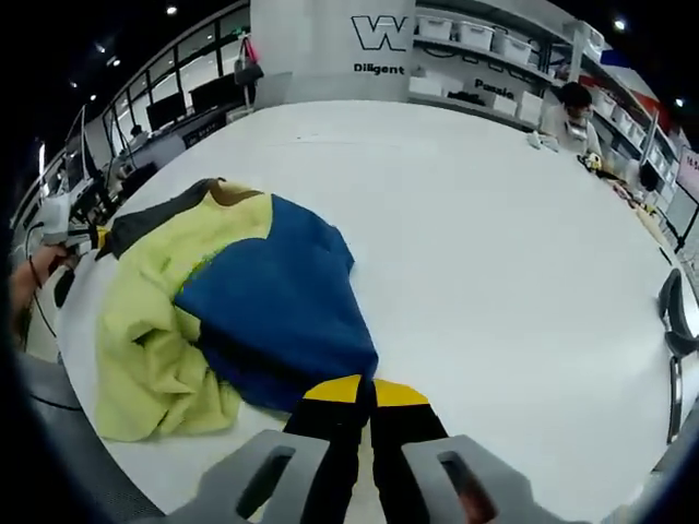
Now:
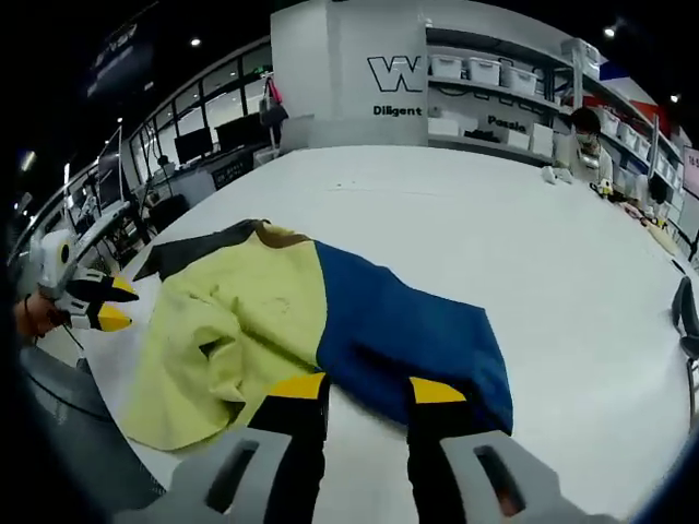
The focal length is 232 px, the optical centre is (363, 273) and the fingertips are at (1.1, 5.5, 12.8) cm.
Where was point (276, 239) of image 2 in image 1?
[230, 197]
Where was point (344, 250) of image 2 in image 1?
[301, 206]
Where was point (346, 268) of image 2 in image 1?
[300, 224]
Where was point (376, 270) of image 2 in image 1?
[327, 229]
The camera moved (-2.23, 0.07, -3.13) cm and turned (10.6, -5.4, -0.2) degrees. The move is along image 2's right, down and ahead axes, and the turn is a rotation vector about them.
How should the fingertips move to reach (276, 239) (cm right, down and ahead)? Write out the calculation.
In image 1: (230, 197)
Lens distortion: too large to triangulate
Depth by eye: about 29.9 cm
Right of the camera: about -11.9 cm
Down from the camera: about -4.7 cm
From the fingertips = (right, down, depth) - fingertips = (-11.9, -4.7, 29.9) - (1.1, 5.5, 12.8) = (-13.0, -10.2, 17.1) cm
Would closing now pinch that exact spot? no
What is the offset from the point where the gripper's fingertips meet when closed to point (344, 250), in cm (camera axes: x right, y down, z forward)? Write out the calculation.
In image 1: (301, 206)
Lens distortion: too large to triangulate
Depth by eye: about 27.3 cm
Right of the camera = (x - centre x) * depth / focal length = (344 - 363) * 27.3 / 232 = -2.2 cm
Down from the camera = (y - centre y) * depth / focal length = (250 - 273) * 27.3 / 232 = -2.7 cm
From the fingertips = (right, down, depth) - fingertips = (-2.2, -2.7, 27.3) - (1.1, 5.5, 12.8) = (-3.3, -8.2, 14.5) cm
Would closing now pinch that exact spot? no
